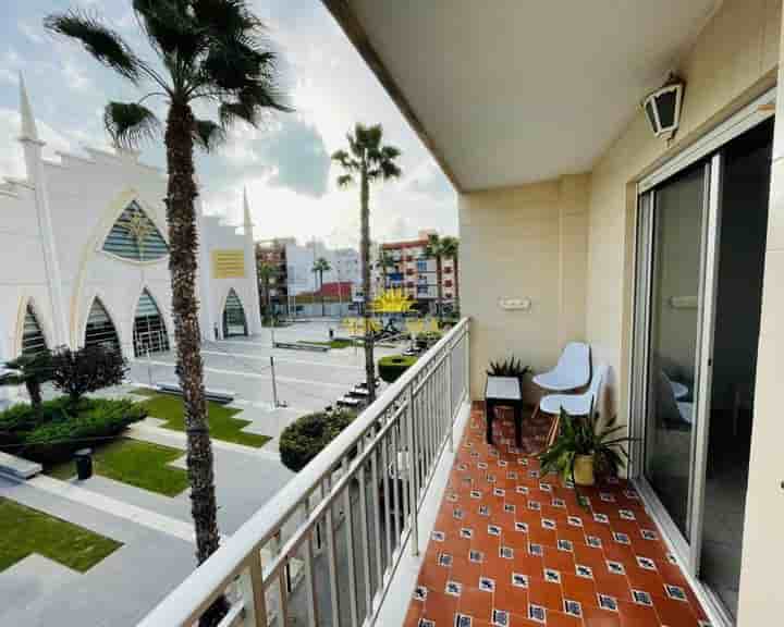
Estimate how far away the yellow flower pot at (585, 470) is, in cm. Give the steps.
Edge pixels: (583, 454), (583, 486)
Physical size ≈ 20.6 cm
Size in pixels = 486 - 454 = 32 px
Focal length ≈ 340 px
Distance = focal length × physical size / size in pixels = 340 × 20.6 / 32 = 218.9 cm
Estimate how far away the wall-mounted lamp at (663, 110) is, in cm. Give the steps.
Edge pixels: (670, 73), (660, 138)
Physical size ≈ 28.9 cm
Size in pixels = √((670 - 660)² + (138 - 73)²) = 66 px
Distance = focal length × physical size / size in pixels = 340 × 28.9 / 66 = 148.9 cm
